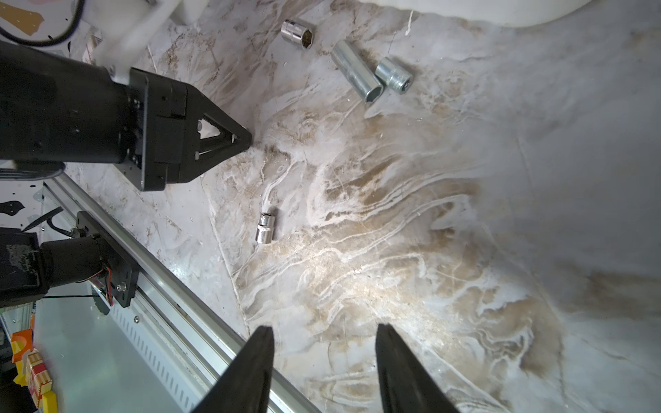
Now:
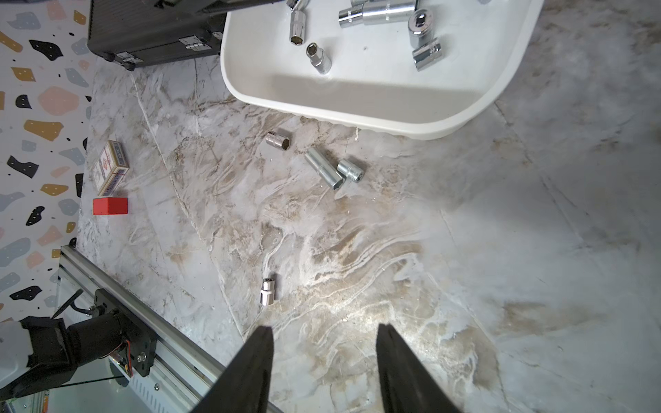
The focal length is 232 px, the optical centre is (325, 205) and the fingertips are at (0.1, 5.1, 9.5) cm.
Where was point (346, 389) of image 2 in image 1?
[348, 351]
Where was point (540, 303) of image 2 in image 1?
[649, 277]
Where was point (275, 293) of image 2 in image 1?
[273, 232]
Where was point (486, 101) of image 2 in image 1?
out of view
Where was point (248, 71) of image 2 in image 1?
out of view
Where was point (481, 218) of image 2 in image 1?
[582, 152]
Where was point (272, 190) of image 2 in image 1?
[283, 104]
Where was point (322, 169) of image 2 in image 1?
[353, 71]
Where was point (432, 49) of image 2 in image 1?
out of view
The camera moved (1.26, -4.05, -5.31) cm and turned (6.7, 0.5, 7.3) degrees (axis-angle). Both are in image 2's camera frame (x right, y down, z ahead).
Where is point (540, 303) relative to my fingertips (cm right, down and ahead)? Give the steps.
Match in image 1: (649, 277)
Lens distortion: small
Corrected for the turn = (649, 277) rotated by (-6.7, -0.5, -7.3) degrees = (662, 263)
Parallax in x = 662 − 540 = 122 px
Pixels from centre = 662 − 325 = 337 px
Depth = (focal length × move right − pixels from centre × move ahead) ÷ parallax = (232 × 1.26 − 337 × (-5.31)) ÷ 122 = (292.32 − (-1789.47)) ÷ 122 = 2081.79 ÷ 122 = 17.1 cm
Right of the camera ≈ 15.9 cm
Down from the camera ≈ 6.7 cm
Offset = (right, down, depth) − fingertips = (15.9, 6.7, 17.1) − (0.1, 5.1, 9.5) = (15.8, 1.6, 7.6) cm
Would the fingertips close on that exact spot? no
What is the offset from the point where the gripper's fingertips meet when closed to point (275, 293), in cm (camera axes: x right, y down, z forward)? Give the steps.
Match in image 1: (273, 232)
Lens distortion: small, but non-square pixels can throw off triangulation
Depth ≈ 27.8 cm
Right of the camera ≈ -6.1 cm
Down from the camera ≈ 9.9 cm
Offset = (right, down, depth) − fingertips = (-6.1, 9.9, 27.8) − (0.1, 5.1, 9.5) = (-6.2, 4.8, 18.3) cm
Would the fingertips close on that exact spot? no
